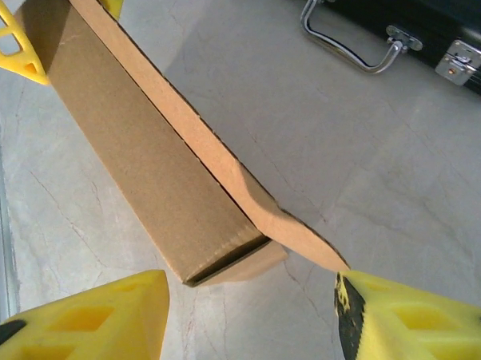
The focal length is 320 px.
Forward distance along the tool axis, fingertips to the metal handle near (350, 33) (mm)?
283 millimetres
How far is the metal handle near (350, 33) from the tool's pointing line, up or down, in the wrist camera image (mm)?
57 millimetres up
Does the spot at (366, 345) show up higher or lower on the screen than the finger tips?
lower
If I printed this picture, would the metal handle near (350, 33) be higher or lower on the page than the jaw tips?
higher
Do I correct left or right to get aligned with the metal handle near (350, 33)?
right
